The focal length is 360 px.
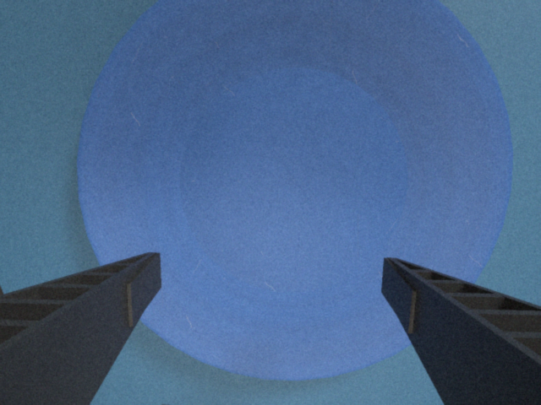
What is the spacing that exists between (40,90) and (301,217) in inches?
6.90

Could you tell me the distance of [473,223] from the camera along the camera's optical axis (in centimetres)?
22.0

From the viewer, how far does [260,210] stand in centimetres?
23.0

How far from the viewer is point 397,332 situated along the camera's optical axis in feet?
0.767

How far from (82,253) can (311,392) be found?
0.626ft

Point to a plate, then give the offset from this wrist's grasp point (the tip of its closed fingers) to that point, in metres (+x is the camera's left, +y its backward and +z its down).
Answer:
[293,171], offset (-0.014, -0.072, -0.049)

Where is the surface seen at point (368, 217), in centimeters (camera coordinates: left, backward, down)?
(-6.3, -23.3, 1.0)

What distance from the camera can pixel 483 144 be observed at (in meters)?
0.209

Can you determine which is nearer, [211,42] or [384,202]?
[211,42]

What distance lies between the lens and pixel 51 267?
23.9 cm

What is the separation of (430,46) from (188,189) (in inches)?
6.38

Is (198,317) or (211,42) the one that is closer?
(211,42)

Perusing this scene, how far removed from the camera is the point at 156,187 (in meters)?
0.221

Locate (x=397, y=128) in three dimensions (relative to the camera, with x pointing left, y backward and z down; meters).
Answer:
(-0.078, -0.221, -0.045)

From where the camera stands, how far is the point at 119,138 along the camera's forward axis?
205 millimetres

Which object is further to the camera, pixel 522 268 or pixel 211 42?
pixel 522 268

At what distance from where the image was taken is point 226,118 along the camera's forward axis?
0.216 meters
